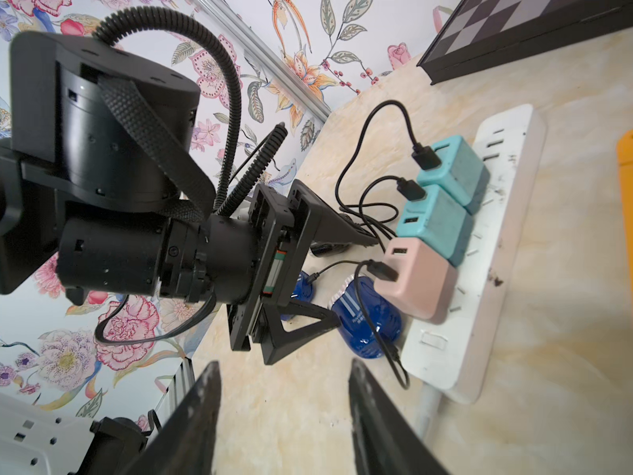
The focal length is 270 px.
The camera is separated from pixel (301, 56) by 67.3 cm.
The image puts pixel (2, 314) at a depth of 45.9 cm.
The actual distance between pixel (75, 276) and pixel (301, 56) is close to 72.6 cm.
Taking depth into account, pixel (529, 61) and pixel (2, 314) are 91.7 cm apart.
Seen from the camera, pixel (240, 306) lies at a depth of 16.8 cm.
